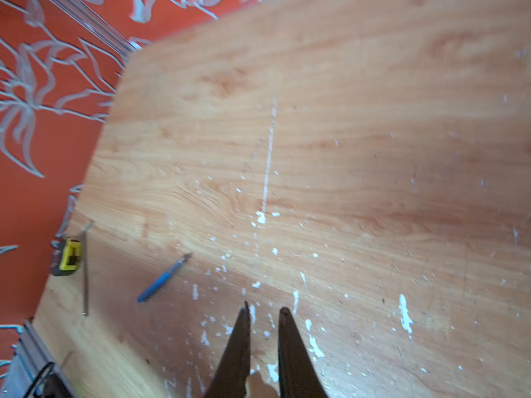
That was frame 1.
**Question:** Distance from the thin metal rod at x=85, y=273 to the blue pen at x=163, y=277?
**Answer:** From the blue pen at x=163, y=277 to the thin metal rod at x=85, y=273 it is 10.2 inches.

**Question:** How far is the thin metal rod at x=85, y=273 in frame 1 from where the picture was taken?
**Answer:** Seen from the camera, the thin metal rod at x=85, y=273 in frame 1 lies at a depth of 18.5 inches.

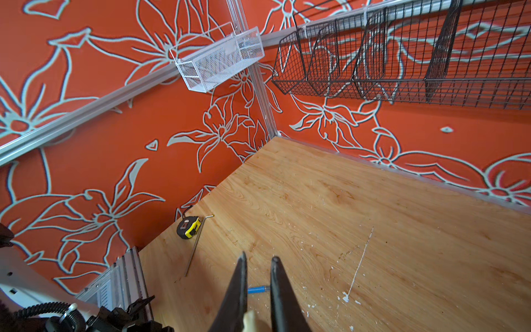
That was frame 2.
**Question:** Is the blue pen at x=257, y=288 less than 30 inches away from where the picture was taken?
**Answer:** Yes

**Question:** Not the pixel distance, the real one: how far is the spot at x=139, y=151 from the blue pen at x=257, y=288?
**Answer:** The spot at x=139, y=151 and the blue pen at x=257, y=288 sit about 20.8 inches from each other.

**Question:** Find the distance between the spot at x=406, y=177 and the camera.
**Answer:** Judging by eye, the spot at x=406, y=177 is 20.7 inches from the camera.

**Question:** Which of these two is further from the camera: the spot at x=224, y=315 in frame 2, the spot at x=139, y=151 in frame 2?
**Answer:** Looking at the spot at x=224, y=315 in frame 2 and the spot at x=139, y=151 in frame 2, the one further back is the spot at x=139, y=151 in frame 2.

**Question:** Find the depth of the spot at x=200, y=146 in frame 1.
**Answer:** Judging by eye, the spot at x=200, y=146 in frame 1 is 15.3 inches from the camera.

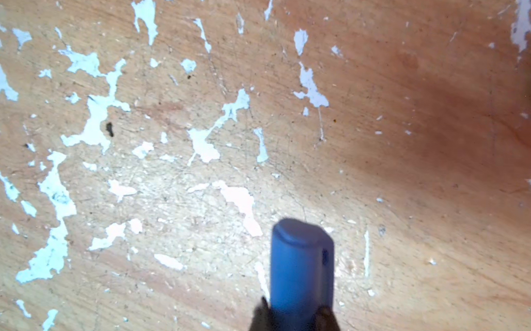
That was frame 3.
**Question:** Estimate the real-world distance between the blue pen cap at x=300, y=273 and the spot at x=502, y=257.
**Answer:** The straight-line distance between the blue pen cap at x=300, y=273 and the spot at x=502, y=257 is 4.7 inches.

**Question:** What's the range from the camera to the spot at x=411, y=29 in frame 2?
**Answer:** The spot at x=411, y=29 in frame 2 appears at a camera distance of 14.9 inches.

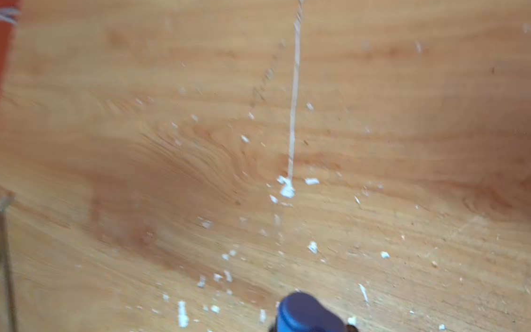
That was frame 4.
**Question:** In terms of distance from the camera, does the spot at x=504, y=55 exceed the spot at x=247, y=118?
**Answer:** No

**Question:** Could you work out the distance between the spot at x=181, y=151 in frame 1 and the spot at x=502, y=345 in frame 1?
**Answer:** The real-world distance between the spot at x=181, y=151 in frame 1 and the spot at x=502, y=345 in frame 1 is approximately 17.7 inches.

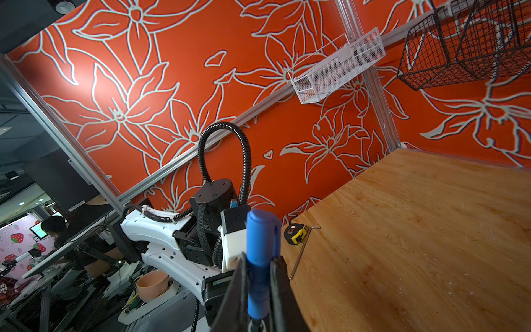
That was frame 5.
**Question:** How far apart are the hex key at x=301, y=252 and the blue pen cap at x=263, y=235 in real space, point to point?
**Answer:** A straight line from the hex key at x=301, y=252 to the blue pen cap at x=263, y=235 would be 22.5 inches long.

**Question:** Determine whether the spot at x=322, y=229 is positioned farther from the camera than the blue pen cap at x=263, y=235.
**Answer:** Yes

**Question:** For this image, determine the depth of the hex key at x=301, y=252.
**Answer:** The distance from the camera to the hex key at x=301, y=252 is 22.9 inches.

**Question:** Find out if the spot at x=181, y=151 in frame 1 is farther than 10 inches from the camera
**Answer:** Yes

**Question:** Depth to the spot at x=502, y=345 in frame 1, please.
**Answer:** The depth of the spot at x=502, y=345 in frame 1 is 6.6 inches.

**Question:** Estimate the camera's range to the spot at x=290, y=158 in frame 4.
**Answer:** Judging by eye, the spot at x=290, y=158 in frame 4 is 9.4 inches from the camera.

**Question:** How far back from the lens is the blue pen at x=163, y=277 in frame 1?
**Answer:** Judging by eye, the blue pen at x=163, y=277 in frame 1 is 13.5 inches from the camera.

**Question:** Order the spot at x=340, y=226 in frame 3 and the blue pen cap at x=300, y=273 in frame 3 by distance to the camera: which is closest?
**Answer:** Looking at the spot at x=340, y=226 in frame 3 and the blue pen cap at x=300, y=273 in frame 3, the camera sits closer to the blue pen cap at x=300, y=273 in frame 3.

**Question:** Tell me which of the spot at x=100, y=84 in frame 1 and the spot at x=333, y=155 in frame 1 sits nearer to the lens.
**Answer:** Depth-wise, of the spot at x=100, y=84 in frame 1 and the spot at x=333, y=155 in frame 1, the nearer is the spot at x=333, y=155 in frame 1.

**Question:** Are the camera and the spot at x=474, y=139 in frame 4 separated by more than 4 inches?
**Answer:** Yes

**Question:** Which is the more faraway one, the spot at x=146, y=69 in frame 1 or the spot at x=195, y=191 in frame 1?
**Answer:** Comparing the spot at x=146, y=69 in frame 1 with the spot at x=195, y=191 in frame 1, the object at greater depth is the spot at x=146, y=69 in frame 1.

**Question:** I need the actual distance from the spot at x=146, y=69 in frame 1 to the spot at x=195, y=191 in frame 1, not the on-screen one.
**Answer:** distance from the spot at x=146, y=69 in frame 1 to the spot at x=195, y=191 in frame 1 is roughly 15.9 inches

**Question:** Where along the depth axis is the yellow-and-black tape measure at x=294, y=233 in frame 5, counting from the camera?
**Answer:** Seen from the camera, the yellow-and-black tape measure at x=294, y=233 in frame 5 lies at a depth of 24.6 inches.

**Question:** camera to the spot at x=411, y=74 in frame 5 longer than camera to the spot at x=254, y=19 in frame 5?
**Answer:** No

